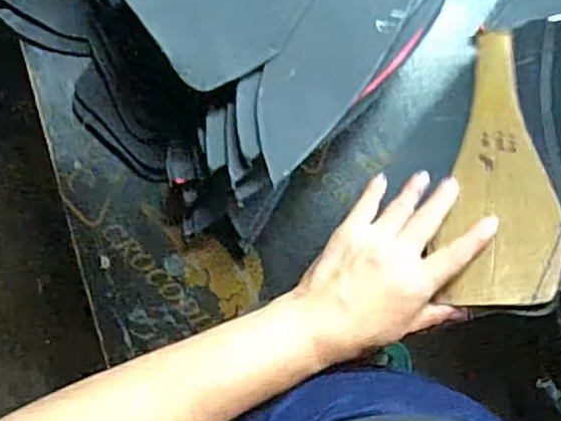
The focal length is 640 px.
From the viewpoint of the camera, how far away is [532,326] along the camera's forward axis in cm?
74.7

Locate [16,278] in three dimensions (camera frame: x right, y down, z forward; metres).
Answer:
(-0.490, 0.128, 1.229)

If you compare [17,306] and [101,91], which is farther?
[17,306]

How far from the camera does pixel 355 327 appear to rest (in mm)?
405

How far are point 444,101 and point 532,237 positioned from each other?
0.464ft

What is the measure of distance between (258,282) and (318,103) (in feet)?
0.494

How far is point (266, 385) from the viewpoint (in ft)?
1.261

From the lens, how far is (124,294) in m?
0.475

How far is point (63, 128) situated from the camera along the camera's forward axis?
0.480m

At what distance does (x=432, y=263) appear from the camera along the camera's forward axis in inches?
16.97

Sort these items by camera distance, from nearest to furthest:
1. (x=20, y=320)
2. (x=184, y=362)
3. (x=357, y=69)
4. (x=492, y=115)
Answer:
(x=184, y=362) → (x=357, y=69) → (x=492, y=115) → (x=20, y=320)

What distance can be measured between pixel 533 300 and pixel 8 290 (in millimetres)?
1058

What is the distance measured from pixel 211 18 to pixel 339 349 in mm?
221

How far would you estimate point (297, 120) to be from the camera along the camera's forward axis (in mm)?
403

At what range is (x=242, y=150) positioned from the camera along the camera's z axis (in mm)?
400

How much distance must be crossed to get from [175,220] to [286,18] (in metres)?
0.169

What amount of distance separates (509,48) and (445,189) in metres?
0.121

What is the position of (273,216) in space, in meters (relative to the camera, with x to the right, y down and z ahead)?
(-0.005, 0.005, 0.488)

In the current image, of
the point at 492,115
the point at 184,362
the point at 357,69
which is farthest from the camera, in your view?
the point at 492,115

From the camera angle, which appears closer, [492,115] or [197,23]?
[197,23]

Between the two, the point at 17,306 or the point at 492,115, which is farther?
the point at 17,306

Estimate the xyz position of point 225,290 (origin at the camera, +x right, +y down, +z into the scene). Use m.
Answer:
(-0.041, 0.060, 0.481)

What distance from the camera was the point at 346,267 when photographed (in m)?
0.422
